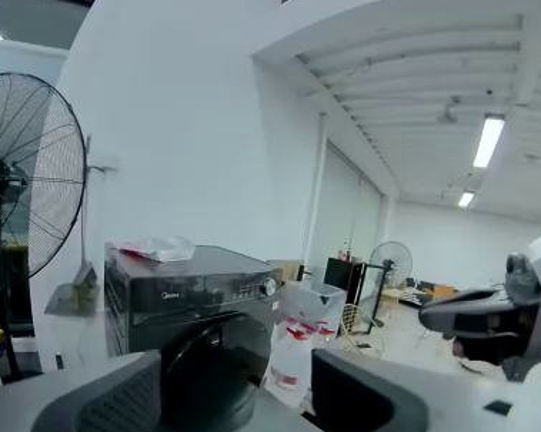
Question: Next: the spot at x=384, y=221 or the spot at x=423, y=143, which is closer to the camera? Reply in plain English.
Answer: The spot at x=423, y=143, by the look of it.

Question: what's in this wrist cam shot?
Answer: A dark front-loading washer stands against a white wall in a large white room, with fans, a plastic bag and a robot arm around it and gripper fingers at the bottom edge.

Question: Find the depth of the spot at x=200, y=81. Reply in plain English.
Answer: Looks like 1.33m.

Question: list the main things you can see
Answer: washing machine, fans, plastic bag, dustpan, ceiling lights, robot arm, gripper fingers

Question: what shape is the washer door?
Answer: round

Question: Which is the more distant of the spot at x=227, y=421 and the machine at x=196, y=307? Reply in plain English.
Answer: The spot at x=227, y=421, it's more distant.

